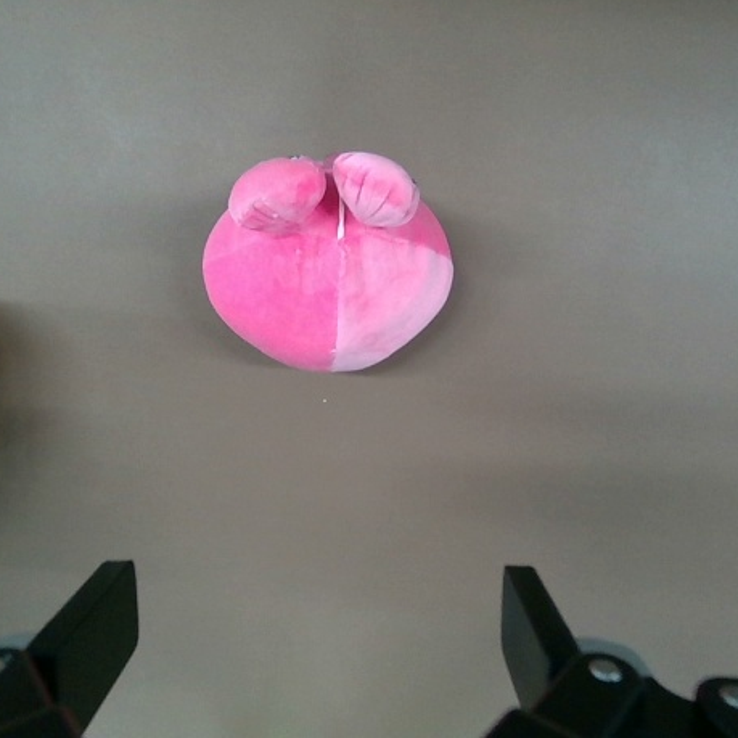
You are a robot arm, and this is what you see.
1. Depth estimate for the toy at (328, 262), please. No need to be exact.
Approximately 40 cm.
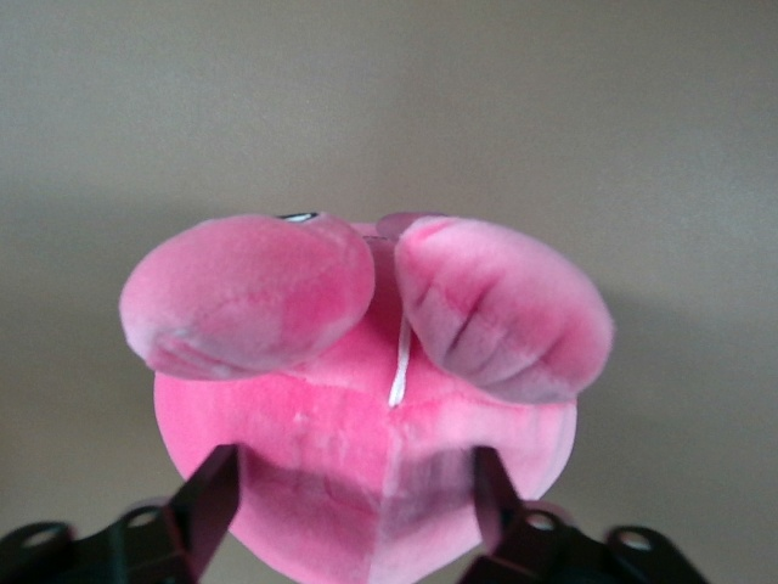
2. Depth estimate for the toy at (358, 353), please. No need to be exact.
Approximately 16 cm.
